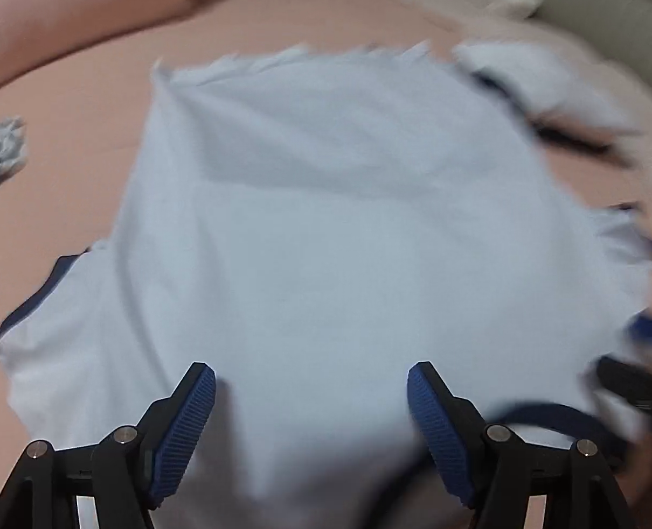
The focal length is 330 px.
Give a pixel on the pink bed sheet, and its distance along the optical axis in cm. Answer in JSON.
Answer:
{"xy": [64, 166], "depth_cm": 19.4}

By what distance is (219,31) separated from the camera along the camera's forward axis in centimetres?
35.4

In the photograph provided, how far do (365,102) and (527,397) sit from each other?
22.7cm

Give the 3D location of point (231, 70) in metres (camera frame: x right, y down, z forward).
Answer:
(-0.088, -0.186, 0.269)

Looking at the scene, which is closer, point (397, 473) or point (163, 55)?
point (397, 473)

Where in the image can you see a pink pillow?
(64,10)

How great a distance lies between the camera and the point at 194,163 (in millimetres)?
187

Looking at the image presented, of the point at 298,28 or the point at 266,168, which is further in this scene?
the point at 298,28

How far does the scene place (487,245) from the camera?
16.7 centimetres

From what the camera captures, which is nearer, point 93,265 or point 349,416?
point 349,416

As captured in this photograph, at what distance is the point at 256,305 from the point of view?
0.460 ft

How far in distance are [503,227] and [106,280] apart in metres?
0.219

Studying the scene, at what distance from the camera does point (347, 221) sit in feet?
0.553

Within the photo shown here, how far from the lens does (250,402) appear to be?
119mm

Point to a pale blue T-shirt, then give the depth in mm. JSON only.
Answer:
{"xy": [317, 220], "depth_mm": 168}

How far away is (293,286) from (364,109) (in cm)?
15.9

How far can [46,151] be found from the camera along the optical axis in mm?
206

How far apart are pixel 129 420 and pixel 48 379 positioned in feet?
0.183

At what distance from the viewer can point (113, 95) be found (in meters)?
0.254

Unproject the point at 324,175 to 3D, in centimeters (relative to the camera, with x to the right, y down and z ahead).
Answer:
(-0.1, -5.2, 18.8)
